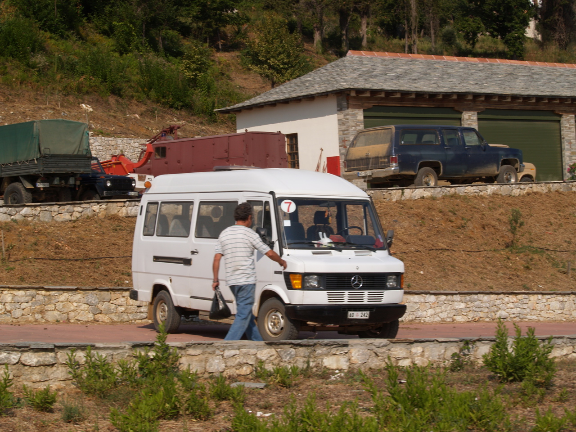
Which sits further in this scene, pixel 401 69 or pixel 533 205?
pixel 401 69

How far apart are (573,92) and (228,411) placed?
50.2 meters

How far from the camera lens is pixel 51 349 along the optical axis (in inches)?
507

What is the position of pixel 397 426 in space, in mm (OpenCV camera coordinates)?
(866, 1673, 10391)

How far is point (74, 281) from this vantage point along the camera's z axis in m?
28.6

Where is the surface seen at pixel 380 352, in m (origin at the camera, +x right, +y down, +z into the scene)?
(1.05, 1.55, 14.82)

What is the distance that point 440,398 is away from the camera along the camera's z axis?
37.3ft

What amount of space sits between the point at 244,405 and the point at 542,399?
9.44 ft

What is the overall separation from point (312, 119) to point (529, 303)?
79.0ft

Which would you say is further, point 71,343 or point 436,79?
point 436,79

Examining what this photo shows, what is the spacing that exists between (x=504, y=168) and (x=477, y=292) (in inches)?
665

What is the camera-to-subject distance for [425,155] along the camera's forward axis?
4125 cm

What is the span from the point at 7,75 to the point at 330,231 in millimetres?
59223

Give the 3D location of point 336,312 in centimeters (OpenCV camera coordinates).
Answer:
(62, 123, 1667)

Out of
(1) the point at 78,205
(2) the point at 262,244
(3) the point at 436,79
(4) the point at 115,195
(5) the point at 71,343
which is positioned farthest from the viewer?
(3) the point at 436,79

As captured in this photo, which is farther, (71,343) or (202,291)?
(202,291)

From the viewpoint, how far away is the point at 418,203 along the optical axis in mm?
39250

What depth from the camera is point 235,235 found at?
15.5m

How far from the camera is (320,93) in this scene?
165 ft

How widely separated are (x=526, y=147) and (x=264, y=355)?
46.4 m

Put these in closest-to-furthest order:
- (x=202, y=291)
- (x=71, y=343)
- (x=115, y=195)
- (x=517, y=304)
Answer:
(x=71, y=343) < (x=202, y=291) < (x=517, y=304) < (x=115, y=195)

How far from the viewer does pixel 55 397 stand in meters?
11.7

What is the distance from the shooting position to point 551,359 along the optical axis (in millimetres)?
13883
